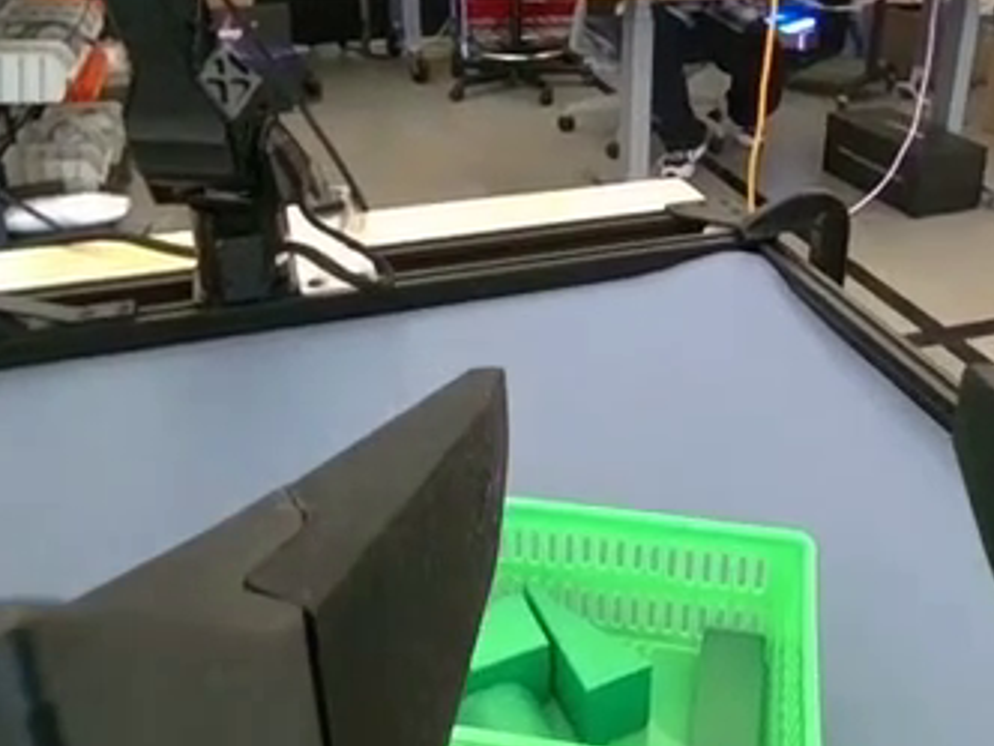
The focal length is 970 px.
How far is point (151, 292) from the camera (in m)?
0.63
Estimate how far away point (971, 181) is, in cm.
302.5
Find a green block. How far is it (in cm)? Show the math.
Pixel: (606, 672)
Edge pixels: (556, 671), (634, 649)
Size in the image = √((634 - 556)² + (671 - 649)²) = 81 px
True size ≈ 2.9 cm
Depth = focal length · true size / size in the image = 970 · 2.9 / 81 = 34.7 cm
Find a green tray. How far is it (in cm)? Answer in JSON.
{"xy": [666, 576], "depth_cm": 38.2}
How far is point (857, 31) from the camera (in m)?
3.83
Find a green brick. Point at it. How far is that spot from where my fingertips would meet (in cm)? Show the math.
Where the fingertips would meet: pixel (733, 402), depth ≈ 10.9 cm
Green brick: pixel (510, 642), depth ≈ 35.0 cm
Forward = object depth - fingertip depth = 35.0 - 10.9 = 24.1 cm
Right of the fingertips ≈ -5.8 cm
Down from the fingertips ≈ 12.9 cm
Straight-line distance = √(forward² + right² + down²) = √(24.1² + (-5.8)² + 12.9²) = 27.9 cm
